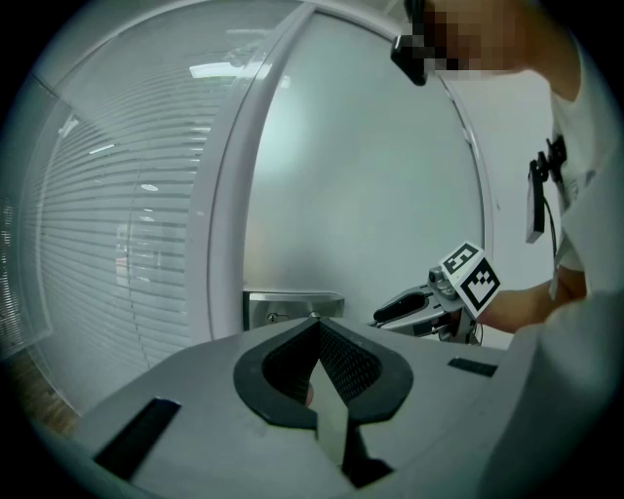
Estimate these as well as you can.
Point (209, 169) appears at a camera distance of 0.163 metres.
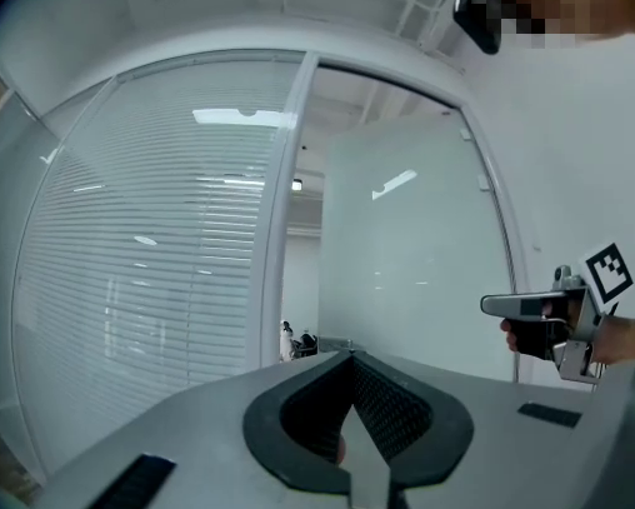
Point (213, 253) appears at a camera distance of 0.442 metres.
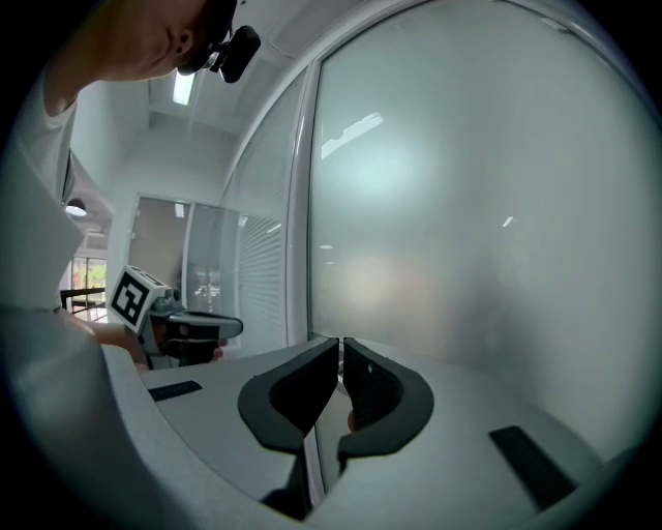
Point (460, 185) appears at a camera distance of 0.193 metres.
